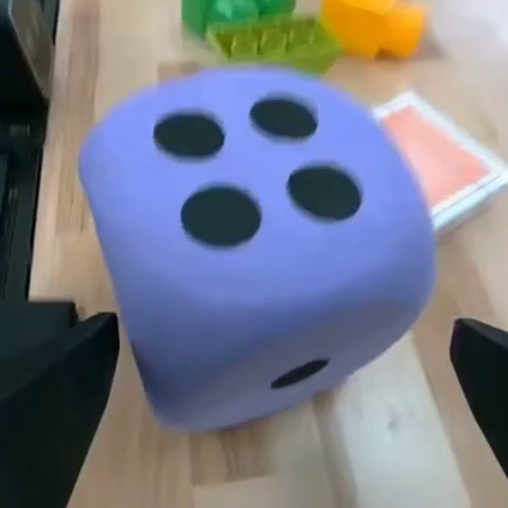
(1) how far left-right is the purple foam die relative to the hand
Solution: Left 0.8 cm
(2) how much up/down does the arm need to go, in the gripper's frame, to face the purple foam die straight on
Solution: Up 2.8 cm
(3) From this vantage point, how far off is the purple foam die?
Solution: 8.7 cm
